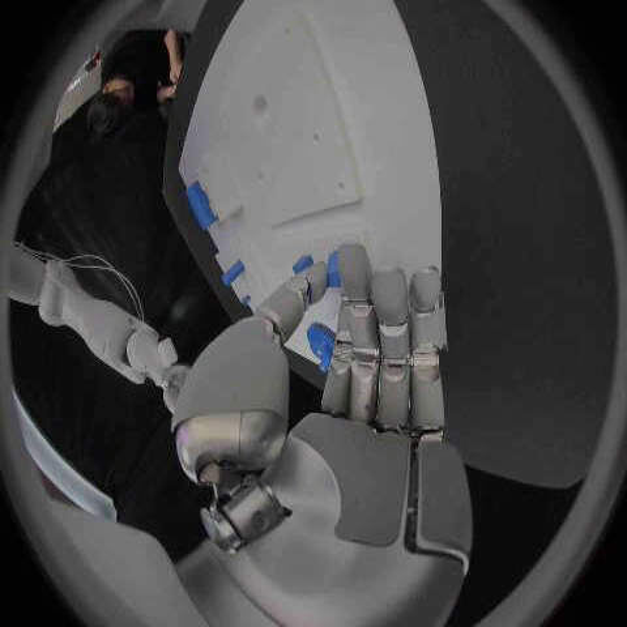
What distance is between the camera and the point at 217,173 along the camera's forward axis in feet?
0.561

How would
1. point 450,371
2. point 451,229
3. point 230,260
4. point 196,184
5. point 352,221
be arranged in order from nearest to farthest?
1. point 451,229
2. point 352,221
3. point 450,371
4. point 196,184
5. point 230,260

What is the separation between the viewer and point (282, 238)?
0.179m

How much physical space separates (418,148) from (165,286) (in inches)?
48.35

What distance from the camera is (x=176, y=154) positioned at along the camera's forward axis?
0.244m

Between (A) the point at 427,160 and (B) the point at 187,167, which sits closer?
(A) the point at 427,160

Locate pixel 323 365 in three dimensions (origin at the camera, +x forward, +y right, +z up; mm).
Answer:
(265, 11, -61)

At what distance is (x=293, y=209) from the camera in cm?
14.3

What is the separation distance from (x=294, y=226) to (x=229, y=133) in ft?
0.355

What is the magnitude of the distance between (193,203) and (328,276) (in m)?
0.231

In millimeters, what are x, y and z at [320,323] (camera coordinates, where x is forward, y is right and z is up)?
(240, 6, -9)

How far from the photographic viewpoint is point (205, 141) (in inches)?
6.30

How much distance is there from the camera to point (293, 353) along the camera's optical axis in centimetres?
43.2

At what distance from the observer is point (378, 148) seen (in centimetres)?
8.4

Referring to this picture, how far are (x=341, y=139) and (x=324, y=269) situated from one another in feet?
0.244

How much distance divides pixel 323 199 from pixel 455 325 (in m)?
0.135

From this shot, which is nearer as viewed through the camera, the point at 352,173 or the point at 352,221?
the point at 352,173

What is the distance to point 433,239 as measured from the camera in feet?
0.311

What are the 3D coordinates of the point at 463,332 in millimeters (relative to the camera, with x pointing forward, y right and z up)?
(122, 126, -12)

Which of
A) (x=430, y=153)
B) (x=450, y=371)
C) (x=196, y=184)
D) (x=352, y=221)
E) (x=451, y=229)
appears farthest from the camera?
(x=196, y=184)

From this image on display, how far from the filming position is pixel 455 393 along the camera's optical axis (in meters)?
0.163

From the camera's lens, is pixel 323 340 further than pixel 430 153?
Yes

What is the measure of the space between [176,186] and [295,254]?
427mm
